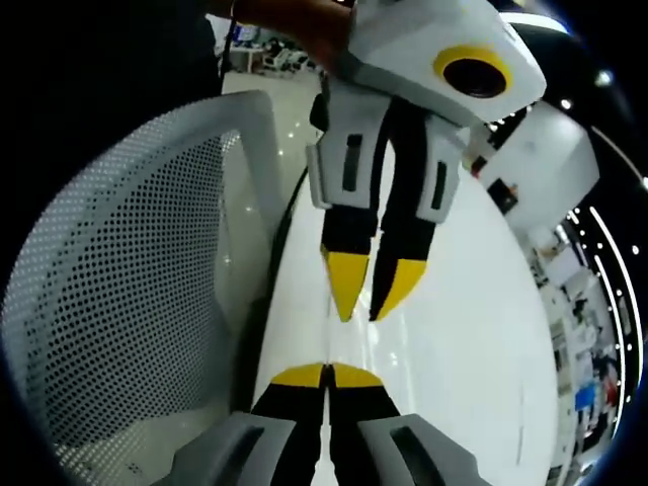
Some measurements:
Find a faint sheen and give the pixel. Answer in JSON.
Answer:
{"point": [378, 339]}
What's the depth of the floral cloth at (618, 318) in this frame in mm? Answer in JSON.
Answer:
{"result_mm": null}
